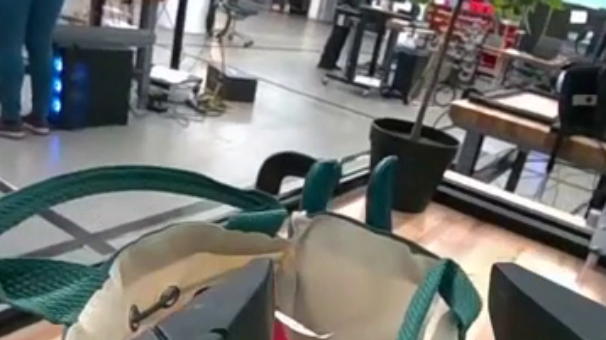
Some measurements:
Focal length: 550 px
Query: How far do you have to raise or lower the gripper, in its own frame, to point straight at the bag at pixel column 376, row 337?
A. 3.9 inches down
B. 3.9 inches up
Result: A
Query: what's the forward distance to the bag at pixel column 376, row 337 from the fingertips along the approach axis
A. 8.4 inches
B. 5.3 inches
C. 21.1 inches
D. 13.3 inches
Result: B
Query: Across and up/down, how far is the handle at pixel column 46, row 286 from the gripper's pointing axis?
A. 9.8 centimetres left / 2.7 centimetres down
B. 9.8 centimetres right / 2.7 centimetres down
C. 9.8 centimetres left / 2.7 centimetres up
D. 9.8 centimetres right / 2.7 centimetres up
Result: A
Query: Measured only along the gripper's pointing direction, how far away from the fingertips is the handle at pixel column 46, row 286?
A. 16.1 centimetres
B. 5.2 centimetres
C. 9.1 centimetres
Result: B
